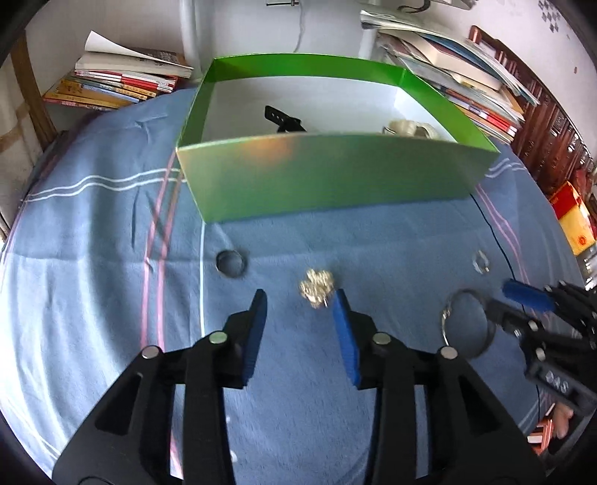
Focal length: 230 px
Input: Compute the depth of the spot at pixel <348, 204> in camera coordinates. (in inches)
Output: 7.1 inches.
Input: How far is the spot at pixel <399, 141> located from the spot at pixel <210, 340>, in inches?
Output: 5.8 inches.
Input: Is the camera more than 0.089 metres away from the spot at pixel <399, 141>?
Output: Yes.
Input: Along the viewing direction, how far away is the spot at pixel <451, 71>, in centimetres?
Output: 21.8 centimetres.
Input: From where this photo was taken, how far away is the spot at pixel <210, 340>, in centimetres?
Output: 7.3 centimetres.
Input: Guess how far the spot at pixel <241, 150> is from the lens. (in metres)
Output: 0.114 metres.
